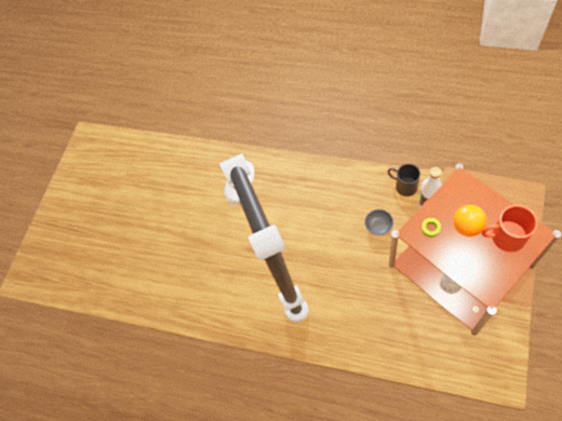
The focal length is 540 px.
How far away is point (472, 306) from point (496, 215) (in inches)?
11.96

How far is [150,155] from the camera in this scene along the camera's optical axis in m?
1.985

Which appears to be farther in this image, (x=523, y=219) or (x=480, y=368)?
(x=480, y=368)

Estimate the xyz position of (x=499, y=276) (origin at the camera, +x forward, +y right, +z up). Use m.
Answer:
(1.357, 0.561, -0.170)

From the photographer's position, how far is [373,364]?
1549 millimetres

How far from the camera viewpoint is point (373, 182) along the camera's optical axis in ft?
5.921

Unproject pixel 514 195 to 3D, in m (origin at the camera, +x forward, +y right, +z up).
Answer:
(1.709, 0.755, 0.047)

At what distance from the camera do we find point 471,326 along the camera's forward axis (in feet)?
5.065

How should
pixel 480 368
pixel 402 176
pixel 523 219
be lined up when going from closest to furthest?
pixel 523 219, pixel 480 368, pixel 402 176

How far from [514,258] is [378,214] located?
1.574ft

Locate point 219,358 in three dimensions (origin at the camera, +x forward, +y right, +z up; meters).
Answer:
(2.433, -0.275, -0.672)

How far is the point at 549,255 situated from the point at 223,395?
1603mm

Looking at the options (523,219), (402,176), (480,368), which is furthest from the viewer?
(402,176)

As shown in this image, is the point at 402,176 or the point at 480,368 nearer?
the point at 480,368

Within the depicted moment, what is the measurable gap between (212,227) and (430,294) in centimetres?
74.3

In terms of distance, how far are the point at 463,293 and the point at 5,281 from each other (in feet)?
4.908

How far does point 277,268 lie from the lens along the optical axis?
1181 millimetres

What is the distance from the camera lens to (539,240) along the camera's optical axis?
1383 mm

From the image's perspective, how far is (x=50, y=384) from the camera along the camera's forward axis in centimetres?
249.7

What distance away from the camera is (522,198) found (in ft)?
5.585

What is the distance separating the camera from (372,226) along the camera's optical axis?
68.22 inches

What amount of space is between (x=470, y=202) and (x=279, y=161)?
70.1 centimetres
